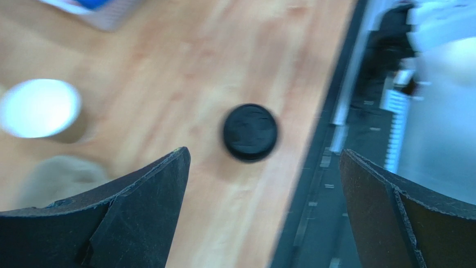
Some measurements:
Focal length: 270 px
[request] How much more forward travel do the fingers need to be level with the cup?
[1] 72.3 centimetres
[2] 34.5 centimetres
[3] 16.5 centimetres
[reply] [3] 16.5 centimetres
[request] distance left right from fingers to the cup?
[1] left by 31.4 centimetres
[2] right by 31.4 centimetres
[reply] [1] left by 31.4 centimetres
[request] How far apart sideways are the gripper tips and the black lid, and in what direction?
[1] left by 2.3 centimetres
[2] right by 2.3 centimetres
[reply] [1] left by 2.3 centimetres
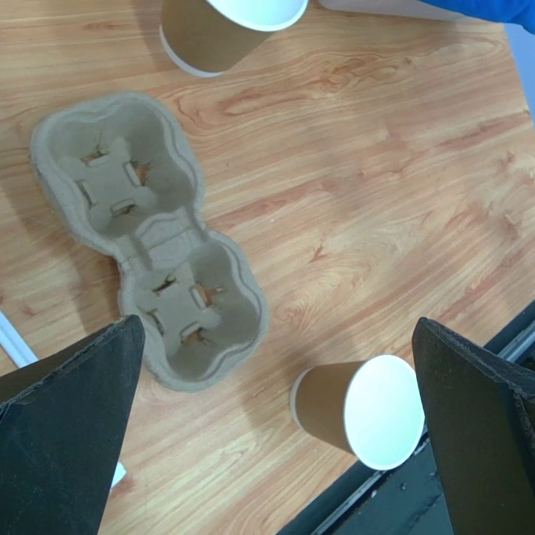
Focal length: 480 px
[request] How much more forward travel do the fingers need to be level with the outer cup at <354, 398>?
[1] 35.0 centimetres
[2] 16.7 centimetres
[3] 8.0 centimetres
[reply] [3] 8.0 centimetres
[request] distance left right from fingers to the outer cup at <354, 398>?
[1] left by 5.6 centimetres
[2] right by 5.6 centimetres
[reply] [2] right by 5.6 centimetres
[request] How far apart sideways are the gripper tips and the inner cup at <383, 417>, and in what direction?
[1] right by 8.2 centimetres
[2] left by 8.2 centimetres
[reply] [1] right by 8.2 centimetres
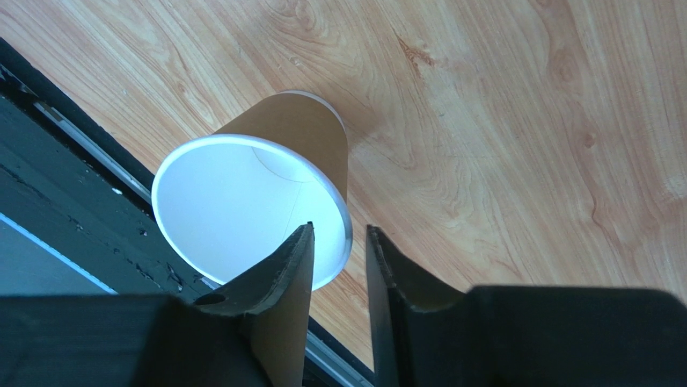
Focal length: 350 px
[request] How much more forward travel do the fingers need to be level with the cup?
[1] 5.1 centimetres
[2] 1.7 centimetres
[3] 8.7 centimetres
[4] 2.9 centimetres
[reply] [4] 2.9 centimetres
[request] distance left right from fingers to the cup?
[1] right by 5.4 centimetres
[2] left by 5.4 centimetres
[reply] [2] left by 5.4 centimetres
